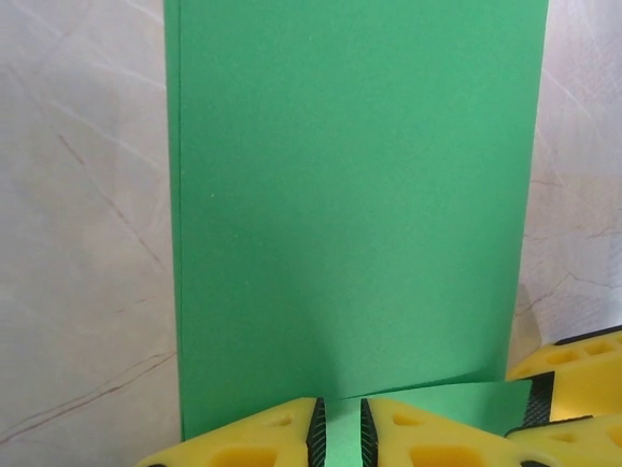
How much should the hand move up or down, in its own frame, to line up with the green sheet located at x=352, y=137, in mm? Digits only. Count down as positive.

-57

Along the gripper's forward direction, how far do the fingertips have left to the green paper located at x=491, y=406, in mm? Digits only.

29

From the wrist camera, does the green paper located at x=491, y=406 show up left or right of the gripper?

right

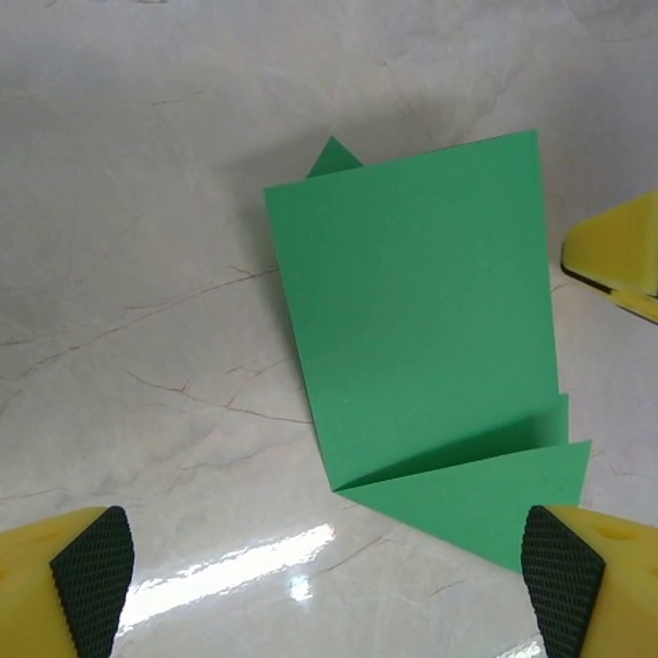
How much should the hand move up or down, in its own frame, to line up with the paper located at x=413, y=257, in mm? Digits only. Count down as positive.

-20

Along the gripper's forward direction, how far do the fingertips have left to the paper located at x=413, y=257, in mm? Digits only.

90

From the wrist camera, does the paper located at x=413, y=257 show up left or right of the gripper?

right

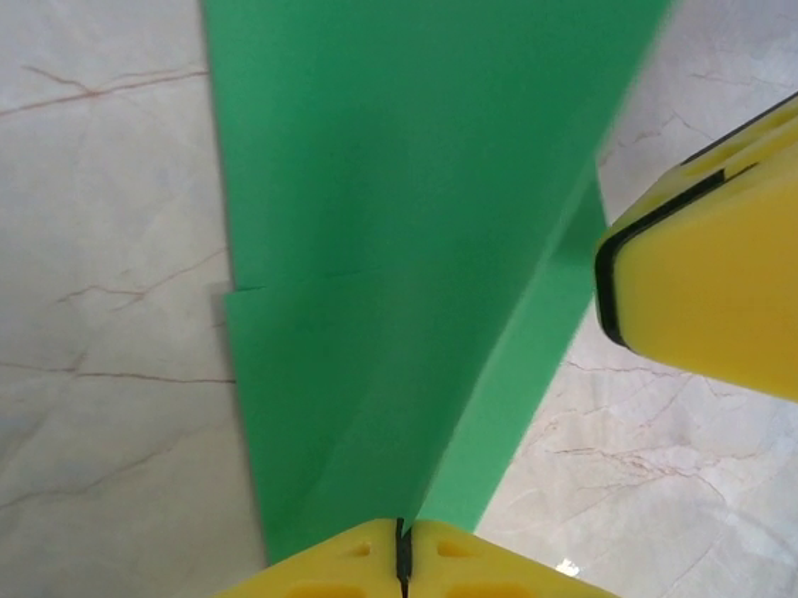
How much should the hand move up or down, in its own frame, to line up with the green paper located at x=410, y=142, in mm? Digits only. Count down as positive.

-60

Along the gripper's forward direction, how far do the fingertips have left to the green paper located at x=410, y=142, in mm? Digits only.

48

